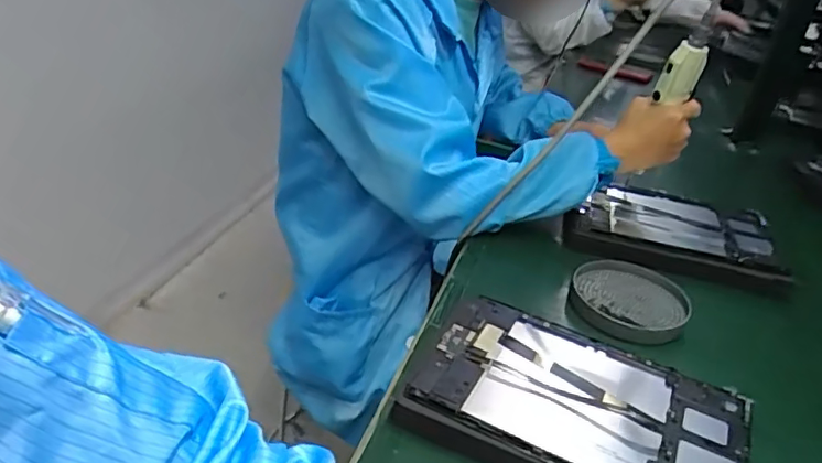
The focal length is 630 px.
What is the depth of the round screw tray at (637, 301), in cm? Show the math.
Opposite edges: (570, 281), (689, 320)
Actual size ≈ 12.8 cm
Size in pixels = √((689 − 570)² + (320 − 281)²) = 125 px
Depth = focal length × actual size / size in pixels = 630 × 12.8 / 125 = 64.5 cm
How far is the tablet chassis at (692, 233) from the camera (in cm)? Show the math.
Opposite edges: (563, 219), (789, 269)
Actual size ≈ 28.3 cm
Size in pixels = √((789 − 563)² + (269 − 219)²) = 231 px
Depth = focal length × actual size / size in pixels = 630 × 28.3 / 231 = 77.2 cm
